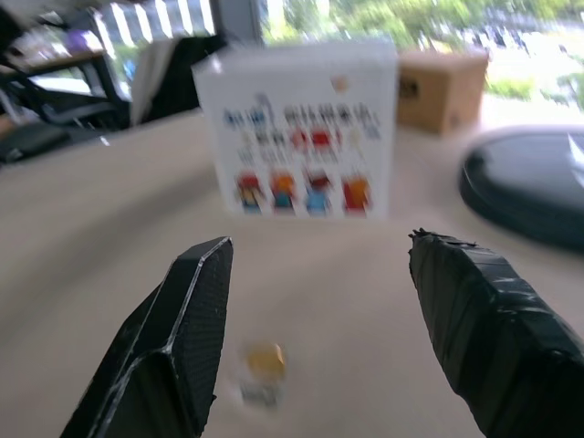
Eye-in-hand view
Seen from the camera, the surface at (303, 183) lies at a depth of 328 millimeters.
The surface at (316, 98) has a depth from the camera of 285 millimeters.
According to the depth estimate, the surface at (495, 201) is 326 millimeters from the camera.
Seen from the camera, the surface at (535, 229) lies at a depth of 299 millimeters.
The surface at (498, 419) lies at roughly 64 millimeters from the camera.
